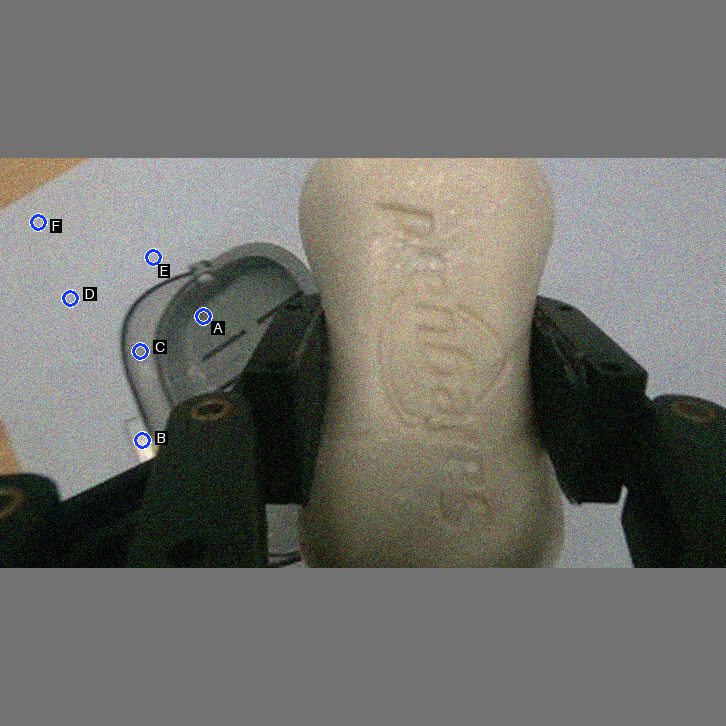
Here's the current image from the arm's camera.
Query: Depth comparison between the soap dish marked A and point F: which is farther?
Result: point F
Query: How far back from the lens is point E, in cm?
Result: 25.7
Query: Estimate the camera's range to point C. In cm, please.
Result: 19.8
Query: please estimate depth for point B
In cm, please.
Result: 23.9
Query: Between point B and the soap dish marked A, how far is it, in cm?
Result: 7.3
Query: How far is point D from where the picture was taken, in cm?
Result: 25.8
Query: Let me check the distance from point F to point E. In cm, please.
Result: 7.1
